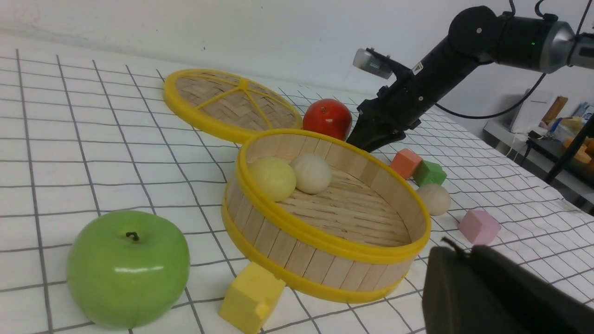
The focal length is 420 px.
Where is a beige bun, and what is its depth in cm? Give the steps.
Location: (434, 199)
Endpoints: (427, 183), (445, 213)
Size in pixels = sqrt((445 - 427)^2 + (213 - 183)^2) = 35 px
True size ≈ 4.8 cm
Depth = focal length * true size / size in pixels = 420 * 4.8 / 35 = 57.6 cm
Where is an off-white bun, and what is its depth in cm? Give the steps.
Location: (312, 173)
Endpoints: (307, 153), (317, 193)
Size in pixels = sqrt((317 - 307)^2 + (193 - 153)^2) = 41 px
True size ≈ 4.8 cm
Depth = focal length * true size / size in pixels = 420 * 4.8 / 41 = 49.2 cm
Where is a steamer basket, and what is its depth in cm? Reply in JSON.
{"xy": [325, 268], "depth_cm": 36.9}
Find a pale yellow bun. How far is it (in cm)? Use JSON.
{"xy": [272, 178], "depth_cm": 42.4}
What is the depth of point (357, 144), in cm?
63.2
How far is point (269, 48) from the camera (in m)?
0.811
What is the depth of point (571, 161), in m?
1.290
